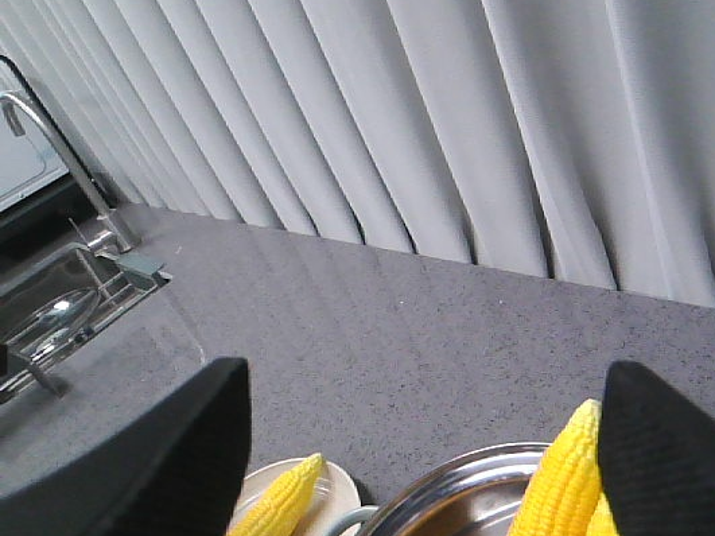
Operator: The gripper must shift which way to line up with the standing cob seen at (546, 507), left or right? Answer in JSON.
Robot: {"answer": "right"}
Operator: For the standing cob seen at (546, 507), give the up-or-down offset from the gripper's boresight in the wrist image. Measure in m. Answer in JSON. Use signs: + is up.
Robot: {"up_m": -0.209}
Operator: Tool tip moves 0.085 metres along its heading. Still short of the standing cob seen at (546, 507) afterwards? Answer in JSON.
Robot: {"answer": true}
